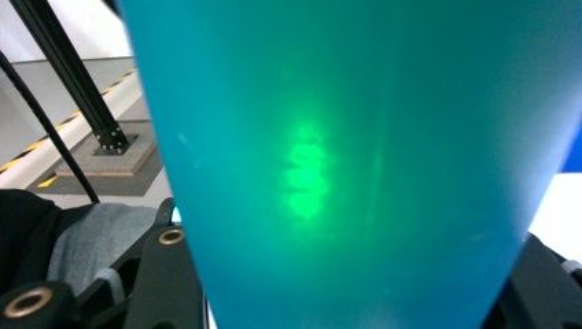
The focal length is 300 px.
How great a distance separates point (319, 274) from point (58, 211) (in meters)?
0.389

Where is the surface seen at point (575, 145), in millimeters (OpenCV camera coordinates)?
(205, -13, 213)

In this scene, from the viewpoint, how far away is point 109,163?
1.391 metres

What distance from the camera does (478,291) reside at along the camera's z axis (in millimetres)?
60

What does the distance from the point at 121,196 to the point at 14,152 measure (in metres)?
1.126

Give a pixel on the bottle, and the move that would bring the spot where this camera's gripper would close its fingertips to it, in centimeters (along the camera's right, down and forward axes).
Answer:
(330, 170), offset (-0.3, -0.6, -6.8)

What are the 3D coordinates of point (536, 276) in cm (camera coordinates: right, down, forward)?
(5.6, 2.6, 6.8)

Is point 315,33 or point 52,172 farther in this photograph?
point 52,172

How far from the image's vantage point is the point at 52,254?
0.282 metres

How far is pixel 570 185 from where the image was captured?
22.0 cm

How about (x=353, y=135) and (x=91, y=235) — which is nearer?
(x=353, y=135)

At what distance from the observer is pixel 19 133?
1.988m

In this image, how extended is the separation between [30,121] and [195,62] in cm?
280.2

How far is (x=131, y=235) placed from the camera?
0.316 m

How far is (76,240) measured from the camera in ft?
0.985

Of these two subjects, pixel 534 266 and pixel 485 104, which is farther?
pixel 534 266

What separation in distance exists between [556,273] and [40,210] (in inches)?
16.52

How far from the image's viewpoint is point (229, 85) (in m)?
0.041
